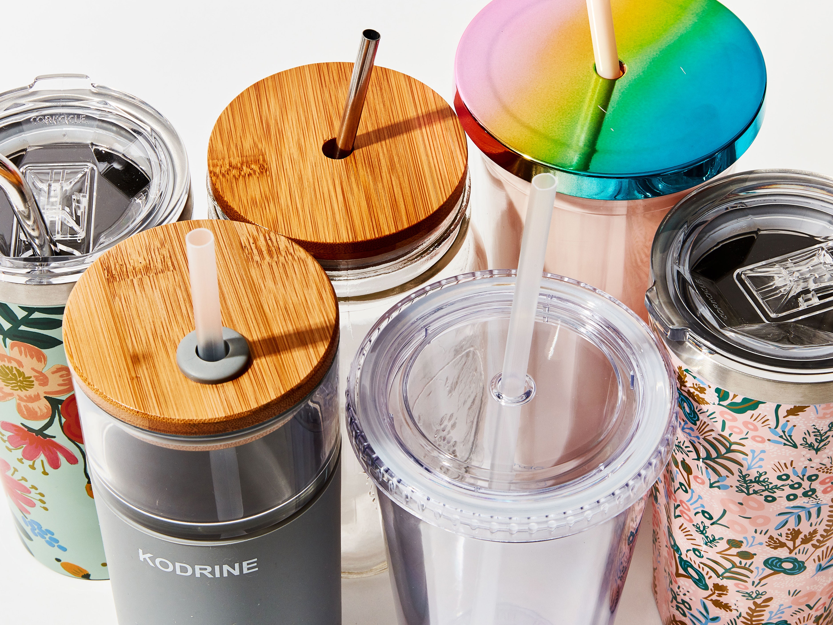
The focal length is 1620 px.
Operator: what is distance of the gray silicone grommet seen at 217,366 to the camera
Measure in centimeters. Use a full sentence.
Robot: From the viewpoint of this photo, the gray silicone grommet seen at 217,366 is 47 cm away.
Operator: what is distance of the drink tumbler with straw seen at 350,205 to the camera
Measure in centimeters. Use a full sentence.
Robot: From the viewpoint of this photo, the drink tumbler with straw seen at 350,205 is 55 cm away.
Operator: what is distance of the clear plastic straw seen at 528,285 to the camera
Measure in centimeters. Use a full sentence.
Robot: From the viewpoint of this photo, the clear plastic straw seen at 528,285 is 50 cm away.
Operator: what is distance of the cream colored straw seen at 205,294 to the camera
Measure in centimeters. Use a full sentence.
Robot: From the viewpoint of this photo, the cream colored straw seen at 205,294 is 46 cm away.
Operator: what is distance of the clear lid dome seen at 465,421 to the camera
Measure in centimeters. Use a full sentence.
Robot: From the viewpoint of this photo, the clear lid dome seen at 465,421 is 56 cm away.
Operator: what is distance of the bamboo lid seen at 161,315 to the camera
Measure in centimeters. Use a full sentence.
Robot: From the viewpoint of this photo, the bamboo lid seen at 161,315 is 49 cm away.
